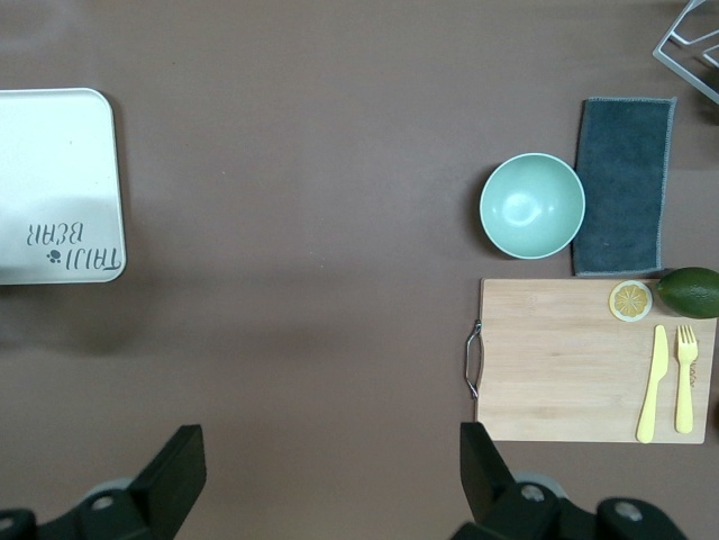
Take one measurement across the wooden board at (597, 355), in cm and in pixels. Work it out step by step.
Real span ≈ 23.7 cm
Endpoints: (595, 442), (599, 280)
Span in the image = √((599 − 595)² + (442 − 280)²) = 162 px
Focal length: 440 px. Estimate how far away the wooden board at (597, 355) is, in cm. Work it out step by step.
Distance = focal length × real span ÷ span in the image = 440 × 23.7 ÷ 162 = 64.4 cm
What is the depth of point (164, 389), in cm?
63.9
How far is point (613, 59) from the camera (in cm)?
57.3
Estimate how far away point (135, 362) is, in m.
0.635
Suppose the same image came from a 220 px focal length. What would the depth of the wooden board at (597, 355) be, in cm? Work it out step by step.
Distance = focal length × real span ÷ span in the image = 220 × 23.7 ÷ 162 = 32.2 cm
